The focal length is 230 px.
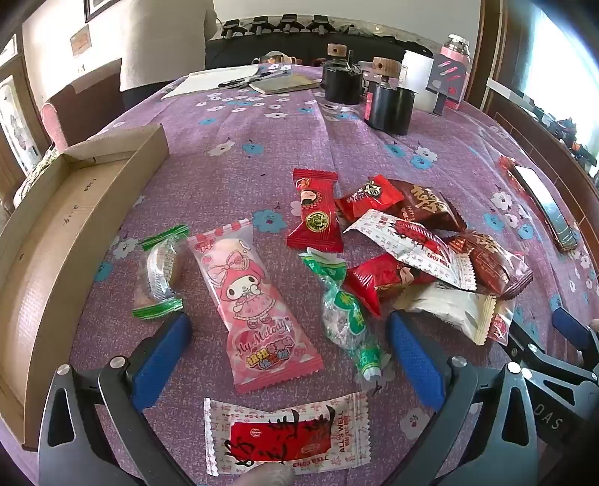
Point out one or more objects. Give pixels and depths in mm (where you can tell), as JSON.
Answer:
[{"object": "green-edged clear pack", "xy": [159, 277]}, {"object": "green twisted candy", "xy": [346, 318], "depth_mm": 96}, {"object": "open cardboard box", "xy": [56, 232]}, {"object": "purple flowered tablecloth", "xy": [240, 123], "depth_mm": 242}]

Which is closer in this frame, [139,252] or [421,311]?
[421,311]

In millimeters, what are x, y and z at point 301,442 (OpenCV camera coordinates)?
(5, 81, 69)

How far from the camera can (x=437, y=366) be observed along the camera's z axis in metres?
0.061

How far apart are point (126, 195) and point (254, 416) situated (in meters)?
0.178

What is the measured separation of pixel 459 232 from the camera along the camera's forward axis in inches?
5.41

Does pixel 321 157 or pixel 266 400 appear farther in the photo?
pixel 321 157

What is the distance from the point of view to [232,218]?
0.155 m

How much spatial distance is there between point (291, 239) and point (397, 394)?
0.107m

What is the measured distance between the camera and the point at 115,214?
0.460 ft

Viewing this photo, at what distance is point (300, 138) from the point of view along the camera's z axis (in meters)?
0.215

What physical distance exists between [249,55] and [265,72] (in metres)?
0.939

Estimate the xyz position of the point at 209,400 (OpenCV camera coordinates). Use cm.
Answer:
(-3.6, 7.0, 8.2)

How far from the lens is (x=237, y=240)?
128 mm

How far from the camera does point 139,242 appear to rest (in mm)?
143

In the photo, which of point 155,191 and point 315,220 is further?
point 155,191

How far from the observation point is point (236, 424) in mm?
74
